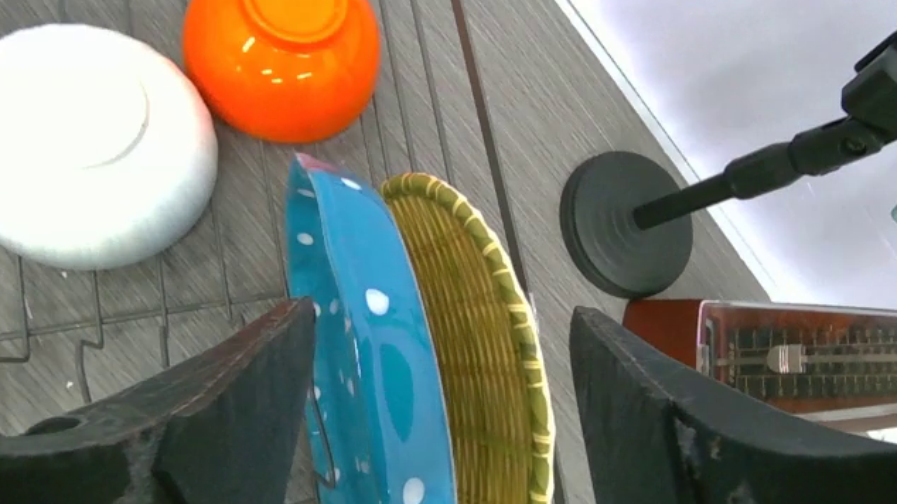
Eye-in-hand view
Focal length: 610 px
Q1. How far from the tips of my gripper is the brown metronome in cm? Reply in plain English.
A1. 26.2 centimeters, roughly.

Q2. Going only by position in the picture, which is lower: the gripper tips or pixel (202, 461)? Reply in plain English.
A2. Pixel (202, 461) is lower in the picture.

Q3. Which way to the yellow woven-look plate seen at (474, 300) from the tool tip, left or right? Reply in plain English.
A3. My answer: right.

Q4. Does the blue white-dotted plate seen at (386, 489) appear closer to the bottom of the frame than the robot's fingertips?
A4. Yes.

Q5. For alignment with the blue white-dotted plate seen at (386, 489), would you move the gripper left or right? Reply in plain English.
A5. Left.

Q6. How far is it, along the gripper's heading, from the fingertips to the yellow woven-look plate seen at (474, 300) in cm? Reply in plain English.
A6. 5.1 centimeters ahead.

